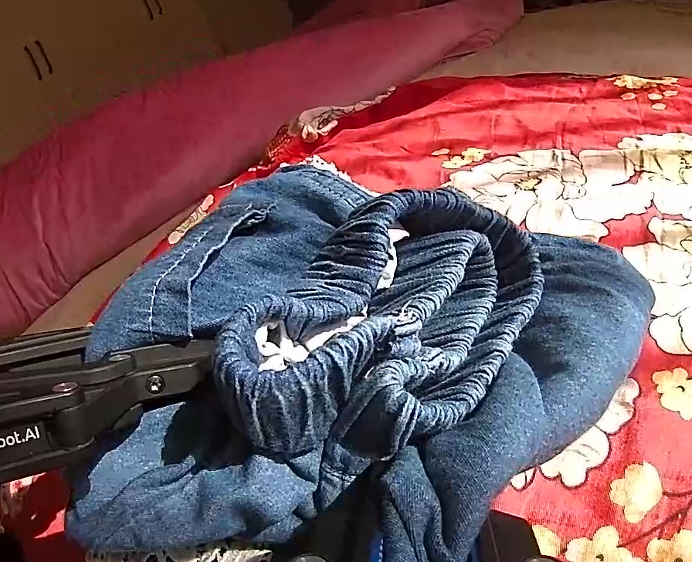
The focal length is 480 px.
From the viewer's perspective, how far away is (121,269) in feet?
1.994

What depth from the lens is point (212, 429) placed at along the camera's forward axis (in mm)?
122

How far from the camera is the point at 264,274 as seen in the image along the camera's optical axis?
15.0 cm

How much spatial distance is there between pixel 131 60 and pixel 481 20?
212.2 cm

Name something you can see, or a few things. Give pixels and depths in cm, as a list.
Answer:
- gathered elastic waistband [429,285]: 12.8 cm
- pants [350,346]: 10.9 cm

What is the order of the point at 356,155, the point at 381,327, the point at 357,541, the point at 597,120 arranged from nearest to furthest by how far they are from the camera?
1. the point at 357,541
2. the point at 381,327
3. the point at 597,120
4. the point at 356,155

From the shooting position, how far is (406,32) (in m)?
0.820

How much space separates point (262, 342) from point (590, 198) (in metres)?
0.272

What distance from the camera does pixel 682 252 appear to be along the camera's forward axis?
0.757 feet

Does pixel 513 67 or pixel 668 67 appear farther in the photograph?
pixel 513 67

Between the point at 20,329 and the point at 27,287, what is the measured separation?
2.89 inches

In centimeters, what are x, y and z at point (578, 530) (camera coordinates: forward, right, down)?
(14.0, 8.4, 9.0)

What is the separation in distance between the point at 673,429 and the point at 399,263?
13.1 cm

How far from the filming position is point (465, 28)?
2.933ft

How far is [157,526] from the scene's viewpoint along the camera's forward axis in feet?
0.343

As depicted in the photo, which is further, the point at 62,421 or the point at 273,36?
the point at 273,36

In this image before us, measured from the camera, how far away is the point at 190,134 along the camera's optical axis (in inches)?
26.14

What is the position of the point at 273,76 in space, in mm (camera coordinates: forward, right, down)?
(708, -125, -329)
